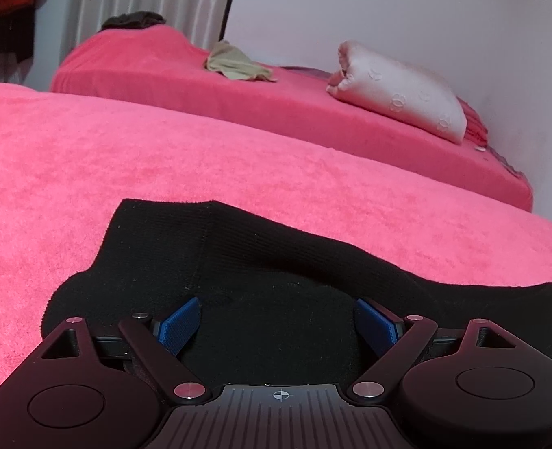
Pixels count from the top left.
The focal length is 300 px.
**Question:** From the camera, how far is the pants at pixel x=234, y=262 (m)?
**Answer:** 0.174 metres

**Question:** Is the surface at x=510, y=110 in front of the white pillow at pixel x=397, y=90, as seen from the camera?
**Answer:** no

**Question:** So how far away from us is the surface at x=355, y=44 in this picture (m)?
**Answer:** 0.950 metres

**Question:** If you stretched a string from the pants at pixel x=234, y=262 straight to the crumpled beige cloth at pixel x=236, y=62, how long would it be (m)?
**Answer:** 1.017 metres

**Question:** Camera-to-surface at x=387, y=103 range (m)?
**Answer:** 0.925 metres

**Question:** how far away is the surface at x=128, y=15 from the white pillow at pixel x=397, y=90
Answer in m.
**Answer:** 1.089 metres

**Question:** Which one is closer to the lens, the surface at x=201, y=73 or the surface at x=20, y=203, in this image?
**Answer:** the surface at x=20, y=203

